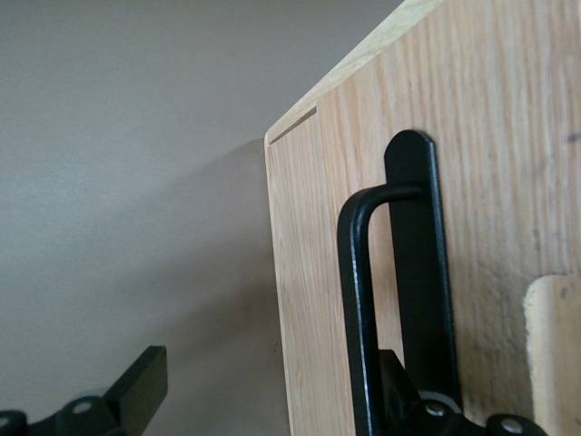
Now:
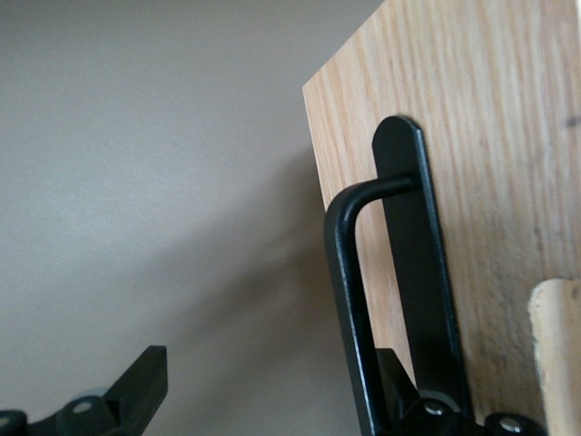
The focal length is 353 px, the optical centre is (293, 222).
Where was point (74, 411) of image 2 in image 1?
on the gripper
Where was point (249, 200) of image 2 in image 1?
[122, 215]
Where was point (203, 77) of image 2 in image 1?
[84, 77]
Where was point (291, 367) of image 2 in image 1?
hidden
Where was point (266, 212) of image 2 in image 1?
[141, 230]
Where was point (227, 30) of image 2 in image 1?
[119, 32]
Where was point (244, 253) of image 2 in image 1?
[109, 273]
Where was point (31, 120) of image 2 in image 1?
out of view
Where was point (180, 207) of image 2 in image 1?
[35, 214]
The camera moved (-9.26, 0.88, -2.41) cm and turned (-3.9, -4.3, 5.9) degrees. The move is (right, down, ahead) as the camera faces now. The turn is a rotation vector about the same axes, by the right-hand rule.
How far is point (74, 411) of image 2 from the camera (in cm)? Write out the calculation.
Same point in image 1: it moves with the camera, so can't triangulate
Estimated depth ≈ 9.9 cm
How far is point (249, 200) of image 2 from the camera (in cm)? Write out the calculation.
Same point in image 1: (122, 215)
Lens distortion: small
With the camera's turn undone = (122, 215) rotated by (3.9, 4.3, -5.9) degrees = (152, 207)
Parallax in x = 152 − 249 = -97 px
Pixels from centre = 152 − 293 = -141 px
Depth = (focal length × move right − pixels from centre × move ahead) ÷ parallax = (353 × (-9.26) − (-141) × (-2.41)) ÷ (-97) = (-3268.78 − 339.81) ÷ (-97) = -3608.59 ÷ (-97) = 37.2 cm
